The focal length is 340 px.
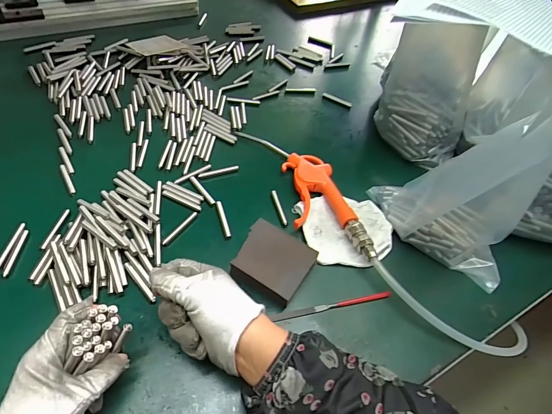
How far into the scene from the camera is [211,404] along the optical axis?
304 millimetres

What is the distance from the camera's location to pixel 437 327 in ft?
1.209

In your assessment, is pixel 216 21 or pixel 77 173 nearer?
pixel 77 173

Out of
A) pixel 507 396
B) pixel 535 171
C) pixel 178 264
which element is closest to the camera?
pixel 178 264

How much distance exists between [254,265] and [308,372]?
5.34 inches

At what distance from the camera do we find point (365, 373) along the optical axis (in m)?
0.281

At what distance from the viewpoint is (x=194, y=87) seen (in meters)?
0.612

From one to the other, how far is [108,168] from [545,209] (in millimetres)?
567

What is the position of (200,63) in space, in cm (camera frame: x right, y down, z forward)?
(-14.8, -28.0, 65.9)

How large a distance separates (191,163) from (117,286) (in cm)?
20.8

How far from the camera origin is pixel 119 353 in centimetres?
28.5

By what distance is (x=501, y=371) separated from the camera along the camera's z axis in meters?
1.153

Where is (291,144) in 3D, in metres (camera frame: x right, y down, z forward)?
(0.023, -0.100, 0.543)

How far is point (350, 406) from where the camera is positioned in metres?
0.257

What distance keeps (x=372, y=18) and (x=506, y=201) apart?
81.5 cm

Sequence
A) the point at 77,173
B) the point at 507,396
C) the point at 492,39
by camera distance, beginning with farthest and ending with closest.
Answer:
the point at 507,396, the point at 492,39, the point at 77,173

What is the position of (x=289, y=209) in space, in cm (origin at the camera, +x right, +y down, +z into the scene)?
(1.7, 0.3, 45.7)

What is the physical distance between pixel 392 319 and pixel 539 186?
19.8 centimetres

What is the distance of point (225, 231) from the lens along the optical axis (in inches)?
16.54

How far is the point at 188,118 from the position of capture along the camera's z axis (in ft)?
1.815

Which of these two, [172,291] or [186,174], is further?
[186,174]

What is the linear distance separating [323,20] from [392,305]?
3.218 feet

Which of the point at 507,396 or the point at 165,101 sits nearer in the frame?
the point at 165,101
